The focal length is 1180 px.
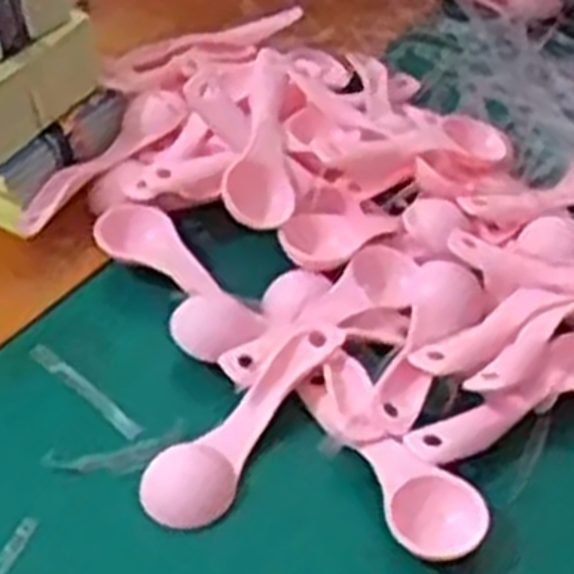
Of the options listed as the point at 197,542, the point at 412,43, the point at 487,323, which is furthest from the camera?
the point at 412,43

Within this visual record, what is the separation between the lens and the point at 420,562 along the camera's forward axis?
1.447 ft

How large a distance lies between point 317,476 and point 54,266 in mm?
171

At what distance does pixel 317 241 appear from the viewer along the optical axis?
1.824ft

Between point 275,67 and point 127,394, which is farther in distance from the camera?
point 275,67

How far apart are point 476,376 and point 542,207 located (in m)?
0.133

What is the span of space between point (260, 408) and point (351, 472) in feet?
0.155

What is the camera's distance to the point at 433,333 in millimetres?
521

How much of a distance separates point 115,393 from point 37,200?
12.2 cm

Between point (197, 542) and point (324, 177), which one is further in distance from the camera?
point (324, 177)

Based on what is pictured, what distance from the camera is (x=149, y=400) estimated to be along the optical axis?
0.499 m

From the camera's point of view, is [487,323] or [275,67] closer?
[487,323]

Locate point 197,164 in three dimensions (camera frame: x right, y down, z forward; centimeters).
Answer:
(-4.3, -5.9, 56.8)

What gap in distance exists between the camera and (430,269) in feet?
1.787

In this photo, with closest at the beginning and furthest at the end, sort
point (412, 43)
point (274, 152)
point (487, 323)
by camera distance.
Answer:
point (487, 323) < point (274, 152) < point (412, 43)

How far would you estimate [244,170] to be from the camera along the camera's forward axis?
558 millimetres

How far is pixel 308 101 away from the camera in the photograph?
0.602m

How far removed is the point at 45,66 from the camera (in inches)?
22.67

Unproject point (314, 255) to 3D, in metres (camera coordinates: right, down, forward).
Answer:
(0.013, -0.015, 0.550)

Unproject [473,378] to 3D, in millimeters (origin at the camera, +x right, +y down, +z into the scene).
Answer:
(74, 36, 477)

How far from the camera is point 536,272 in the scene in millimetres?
538

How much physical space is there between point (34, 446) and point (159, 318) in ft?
0.261

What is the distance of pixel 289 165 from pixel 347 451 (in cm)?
16.0
